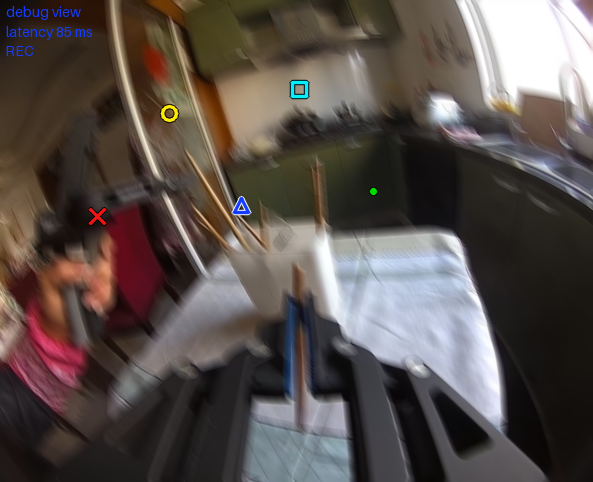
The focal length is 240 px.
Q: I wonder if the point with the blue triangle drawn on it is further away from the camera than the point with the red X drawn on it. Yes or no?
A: Yes.
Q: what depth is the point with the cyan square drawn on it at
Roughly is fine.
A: 1.9 meters.
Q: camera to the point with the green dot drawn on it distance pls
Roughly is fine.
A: 1.8 meters.
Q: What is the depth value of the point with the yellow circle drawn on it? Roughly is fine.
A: 1.0 meters.
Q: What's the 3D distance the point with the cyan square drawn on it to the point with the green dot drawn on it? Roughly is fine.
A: 1.2 meters.
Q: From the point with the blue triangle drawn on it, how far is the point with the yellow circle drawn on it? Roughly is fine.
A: 1.0 meters.
